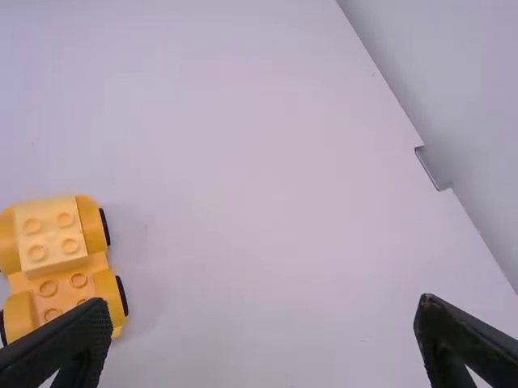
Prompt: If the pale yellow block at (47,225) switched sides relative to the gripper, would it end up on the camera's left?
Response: no

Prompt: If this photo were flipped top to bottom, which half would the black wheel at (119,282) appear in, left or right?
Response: left

